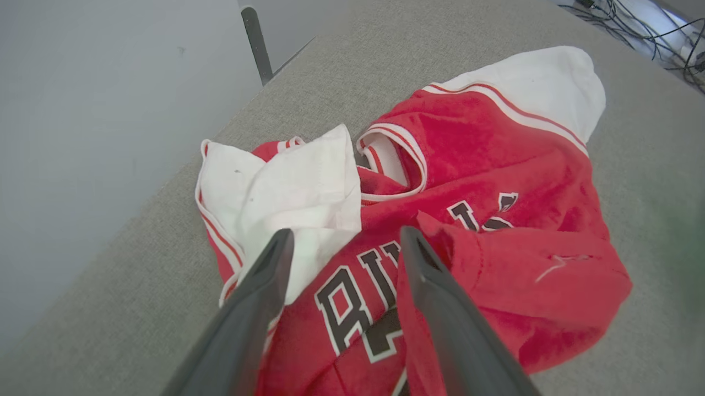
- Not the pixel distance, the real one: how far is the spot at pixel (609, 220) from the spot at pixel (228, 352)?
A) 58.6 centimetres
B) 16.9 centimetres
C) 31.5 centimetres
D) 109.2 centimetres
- C) 31.5 centimetres
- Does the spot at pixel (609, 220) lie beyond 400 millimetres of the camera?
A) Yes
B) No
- B) No
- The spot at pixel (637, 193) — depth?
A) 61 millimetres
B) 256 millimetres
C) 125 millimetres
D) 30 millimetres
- B) 256 millimetres
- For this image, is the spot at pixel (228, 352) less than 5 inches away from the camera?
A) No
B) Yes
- B) Yes
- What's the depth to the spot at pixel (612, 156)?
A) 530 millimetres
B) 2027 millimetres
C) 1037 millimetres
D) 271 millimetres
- D) 271 millimetres
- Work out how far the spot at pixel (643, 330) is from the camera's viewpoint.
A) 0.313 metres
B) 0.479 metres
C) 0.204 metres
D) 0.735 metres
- C) 0.204 metres
